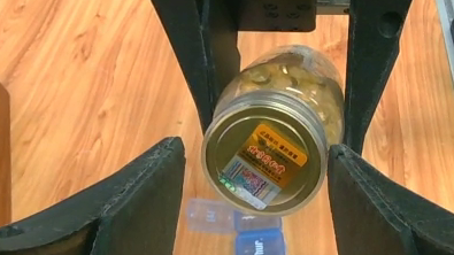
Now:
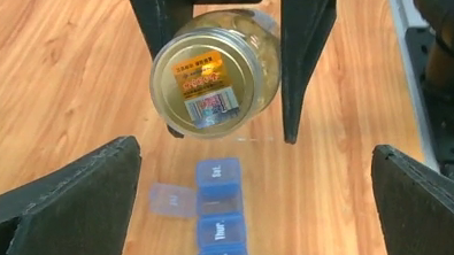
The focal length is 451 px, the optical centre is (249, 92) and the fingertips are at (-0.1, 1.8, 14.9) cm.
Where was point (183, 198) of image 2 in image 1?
[220, 213]
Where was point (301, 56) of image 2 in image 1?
[366, 114]
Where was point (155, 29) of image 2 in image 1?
[201, 80]
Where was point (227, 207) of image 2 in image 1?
[265, 222]
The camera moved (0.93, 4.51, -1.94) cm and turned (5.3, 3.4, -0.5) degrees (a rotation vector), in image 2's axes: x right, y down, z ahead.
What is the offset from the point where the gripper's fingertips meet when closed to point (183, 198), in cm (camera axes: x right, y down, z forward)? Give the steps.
Match in image 1: (220, 213)
Lens distortion: small
Corrected for the turn = (220, 213) rotated by (-5.3, -3.4, 0.5) degrees = (190, 259)
Shift in y = 259 - 198 = 61 px
Pixels from centre = 259 - 92 = 167 px
Depth = (focal length · move down - pixels from centre · move ahead) / shift = (451 · 4.51 - 167 · (-1.94)) / 61 = (2034.01 - (-323.98)) / 61 = 2357.99 / 61 = 38.7 cm
Right of the camera = (x - centre x) · depth / focal length = (183 - 249) · 38.7 / 451 = -5.7 cm
Down from the camera = (y - centre y) · depth / focal length = (198 - 92) · 38.7 / 451 = 9.1 cm
From the fingertips = (right, down, depth) - fingertips = (-5.7, 9.1, 38.7) - (-0.1, 1.8, 14.9) = (-5.6, 7.3, 23.8) cm
Between the fingers? no
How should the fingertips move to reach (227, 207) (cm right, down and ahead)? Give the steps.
Match in image 1: (265, 222)
Lens distortion: small
Corrected for the turn = (265, 222) rotated by (-5.3, -3.4, 0.5) degrees = (237, 269)
Shift in y = 269 - 207 = 62 px
Pixels from centre = 269 - 92 = 177 px
Depth = (focal length · move down - pixels from centre · move ahead) / shift = (451 · 4.51 - 177 · (-1.94)) / 62 = (2034.01 - (-343.38)) / 62 = 2377.39 / 62 = 38.3 cm
Right of the camera = (x - centre x) · depth / focal length = (227 - 249) · 38.3 / 451 = -1.9 cm
Down from the camera = (y - centre y) · depth / focal length = (207 - 92) · 38.3 / 451 = 9.8 cm
From the fingertips = (right, down, depth) - fingertips = (-1.9, 9.8, 38.3) - (-0.1, 1.8, 14.9) = (-1.8, 8.0, 23.4) cm
Between the fingers? no
